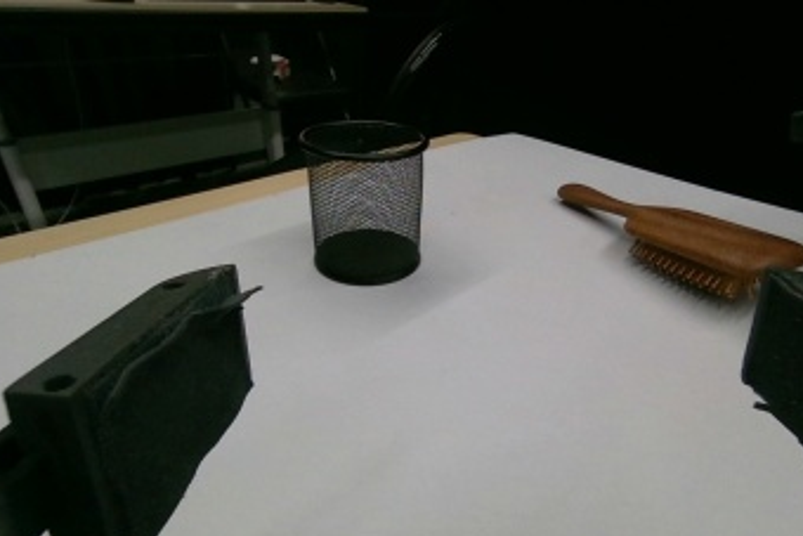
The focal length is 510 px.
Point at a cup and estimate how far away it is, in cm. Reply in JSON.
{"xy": [364, 201], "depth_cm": 34.4}
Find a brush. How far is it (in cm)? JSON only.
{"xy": [693, 242], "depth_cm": 39.1}
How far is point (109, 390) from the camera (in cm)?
6.2
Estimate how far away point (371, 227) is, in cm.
35.6
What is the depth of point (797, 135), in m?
0.421
